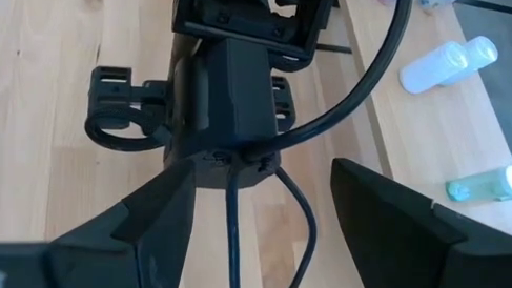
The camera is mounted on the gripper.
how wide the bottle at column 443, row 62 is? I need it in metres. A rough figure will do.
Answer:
Maybe 0.03m.
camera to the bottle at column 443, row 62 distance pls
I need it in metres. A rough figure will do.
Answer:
About 0.35m from the camera.
